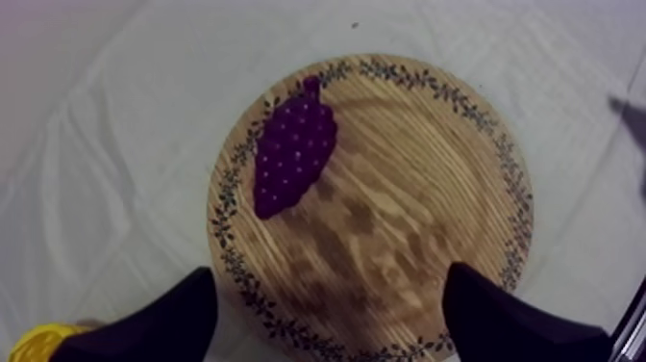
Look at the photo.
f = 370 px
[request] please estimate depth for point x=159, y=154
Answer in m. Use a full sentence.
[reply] The depth at point x=159, y=154 is 0.413 m.
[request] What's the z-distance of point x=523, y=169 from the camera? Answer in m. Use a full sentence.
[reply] Looking through the camera, point x=523, y=169 is about 0.346 m away.
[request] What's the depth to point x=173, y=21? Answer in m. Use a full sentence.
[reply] From the viewpoint of this photo, point x=173, y=21 is 0.444 m away.
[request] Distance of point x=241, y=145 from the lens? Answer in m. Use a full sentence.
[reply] In camera coordinates, point x=241, y=145 has a depth of 0.399 m.
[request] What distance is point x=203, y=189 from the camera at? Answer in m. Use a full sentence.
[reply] Point x=203, y=189 sits 0.398 m from the camera.
